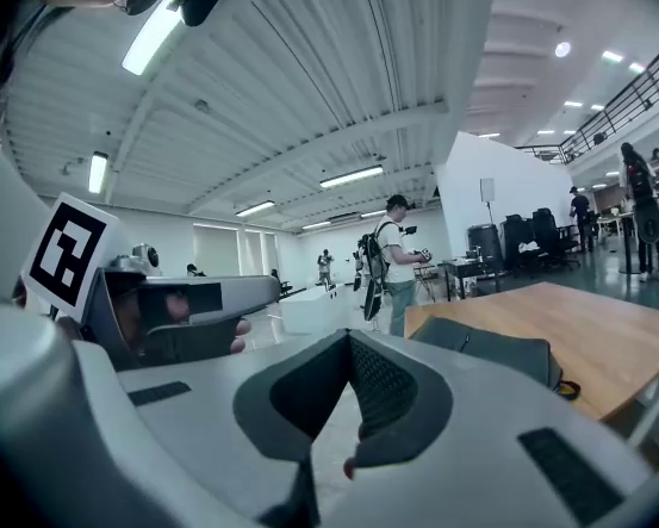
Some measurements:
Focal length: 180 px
The distance from the camera to the surface at (409, 260) comes out to 5.2 ft.
Measured from the camera, the farther of the surface at (221, 130) and the surface at (503, 150) is the surface at (503, 150).
The surface at (461, 342) appears at a camera distance of 1.5 ft.
Of the surface at (266, 115) and the surface at (429, 130), the shallower in depth is the surface at (266, 115).
The vector from the surface at (409, 260) to the surface at (311, 128) has a length of 7.0 ft.
From the surface at (266, 115) to the surface at (503, 150) it is 16.8 ft.
